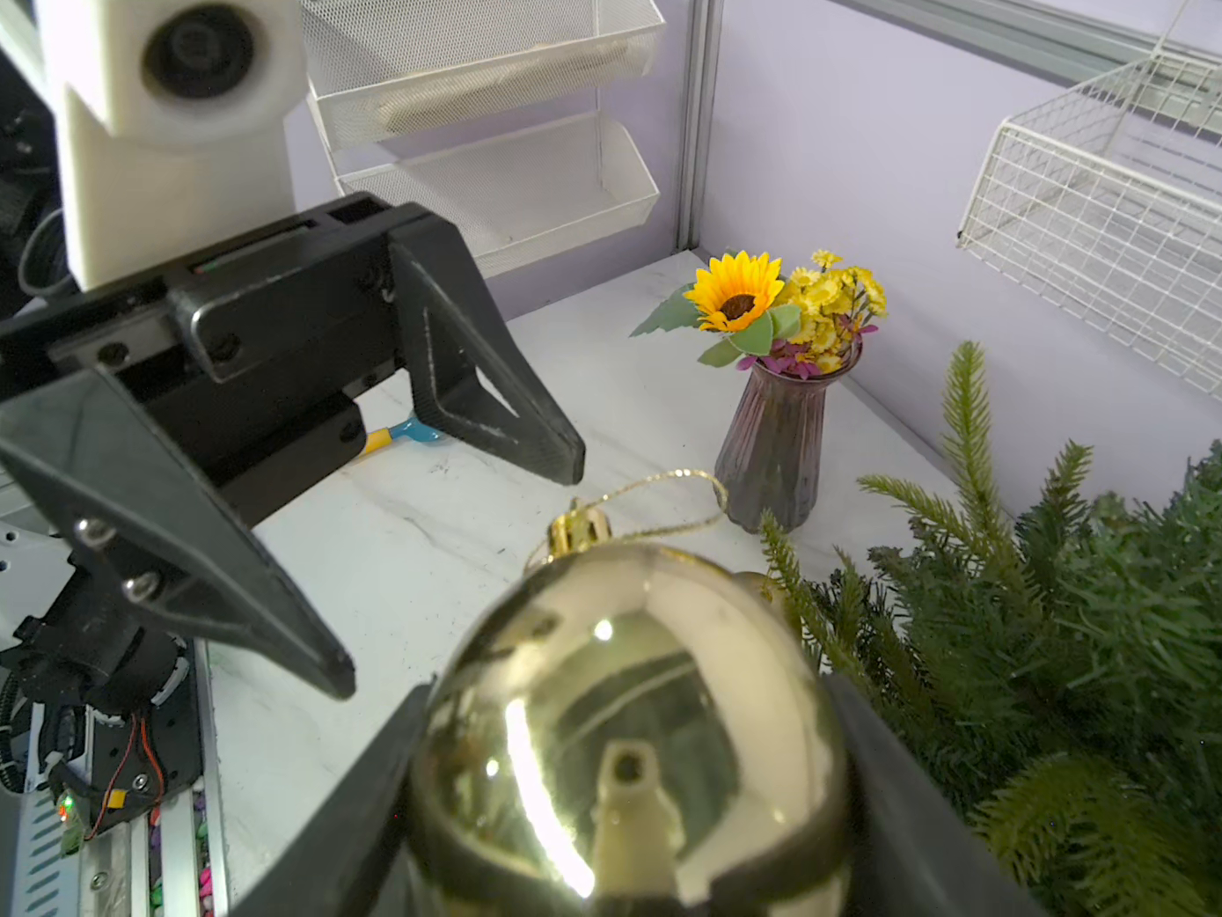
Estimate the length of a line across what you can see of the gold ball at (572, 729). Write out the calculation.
True size ≈ 4.8 cm
Opposite edges: (427, 729), (838, 729)
Size in the image = 838 - 427 = 411 px
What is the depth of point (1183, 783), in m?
0.173
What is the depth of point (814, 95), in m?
0.662
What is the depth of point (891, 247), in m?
0.643
